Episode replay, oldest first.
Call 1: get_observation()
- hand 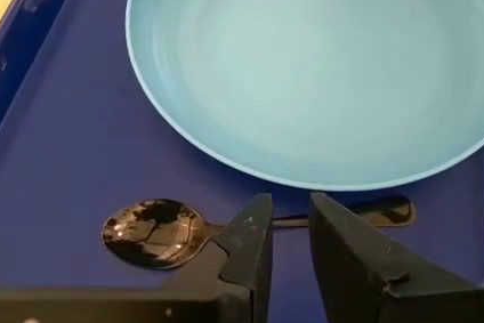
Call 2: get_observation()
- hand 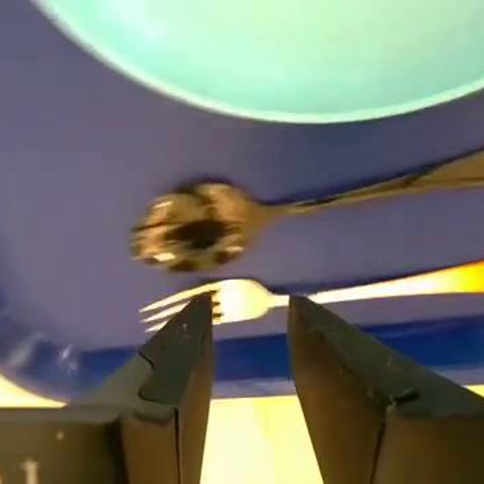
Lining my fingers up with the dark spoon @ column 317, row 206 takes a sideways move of 32 millimeters to the right.
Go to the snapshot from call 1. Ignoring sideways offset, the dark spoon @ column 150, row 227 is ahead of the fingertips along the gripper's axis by 74 millimeters.
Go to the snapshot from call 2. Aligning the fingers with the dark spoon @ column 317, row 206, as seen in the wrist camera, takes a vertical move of 10 millimeters up.
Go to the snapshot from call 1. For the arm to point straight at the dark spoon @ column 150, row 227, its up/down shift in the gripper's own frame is 49 millimeters down.
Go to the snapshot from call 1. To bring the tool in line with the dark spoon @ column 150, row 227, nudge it left.
